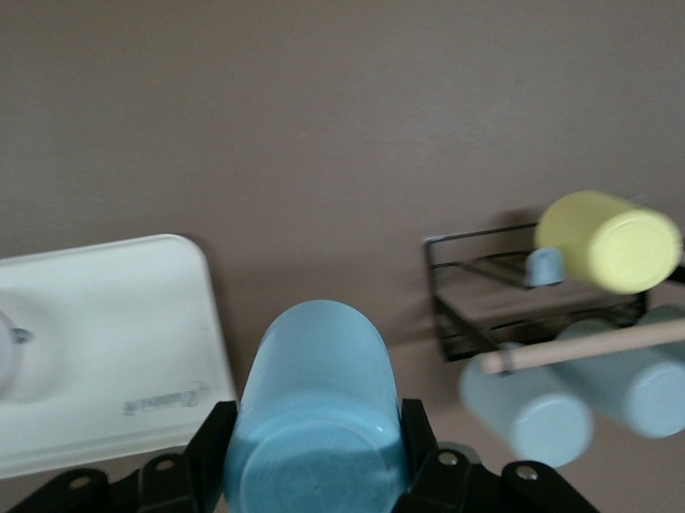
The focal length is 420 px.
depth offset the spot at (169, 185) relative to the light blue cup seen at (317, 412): 28.3 cm
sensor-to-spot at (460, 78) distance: 40.3 cm
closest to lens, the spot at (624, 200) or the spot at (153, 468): the spot at (153, 468)
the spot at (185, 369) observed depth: 42.7 cm
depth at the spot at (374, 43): 39.3 cm
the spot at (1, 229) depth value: 39.8 cm
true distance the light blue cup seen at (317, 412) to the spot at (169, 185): 34.7 cm
